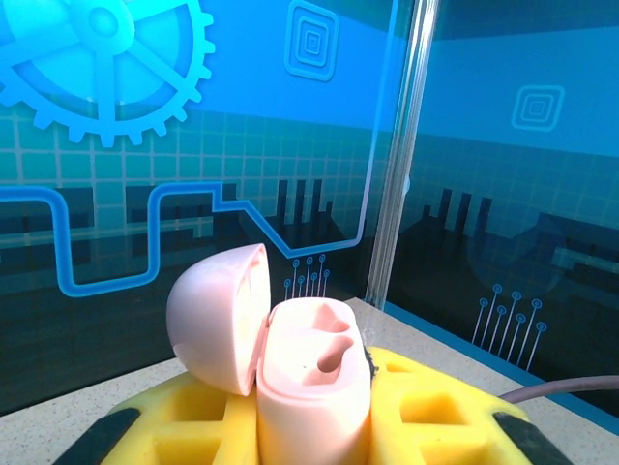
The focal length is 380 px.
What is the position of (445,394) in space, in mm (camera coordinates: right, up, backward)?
(24, -29, -67)

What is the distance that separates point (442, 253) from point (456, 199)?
0.123 m

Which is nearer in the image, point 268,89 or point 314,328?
point 314,328

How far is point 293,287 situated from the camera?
78.0 centimetres

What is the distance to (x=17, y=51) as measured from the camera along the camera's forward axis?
1.324 feet

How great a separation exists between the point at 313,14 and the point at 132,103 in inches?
13.55

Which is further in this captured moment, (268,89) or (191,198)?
(268,89)

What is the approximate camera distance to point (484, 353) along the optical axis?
0.764 metres

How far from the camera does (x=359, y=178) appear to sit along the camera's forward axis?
823mm

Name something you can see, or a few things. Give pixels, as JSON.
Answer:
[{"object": "open pink charging case", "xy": [314, 378]}]

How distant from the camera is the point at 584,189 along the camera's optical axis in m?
0.620

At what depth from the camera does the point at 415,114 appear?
2.715 ft

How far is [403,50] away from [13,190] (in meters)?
0.741

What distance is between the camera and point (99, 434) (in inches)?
2.23

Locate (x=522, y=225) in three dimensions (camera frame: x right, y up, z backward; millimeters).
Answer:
(398, 13, -698)

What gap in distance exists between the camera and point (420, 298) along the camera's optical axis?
884 millimetres

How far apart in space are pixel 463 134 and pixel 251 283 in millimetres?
788

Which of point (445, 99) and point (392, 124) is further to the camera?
point (392, 124)
